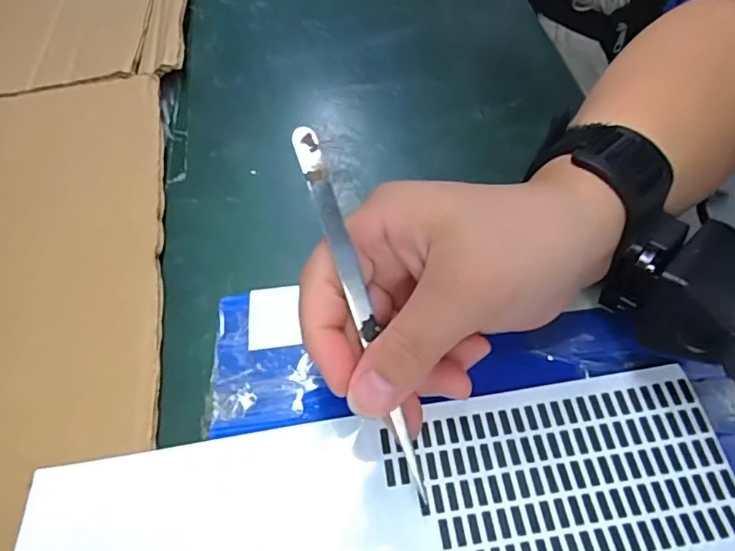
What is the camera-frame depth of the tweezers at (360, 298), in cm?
18.8
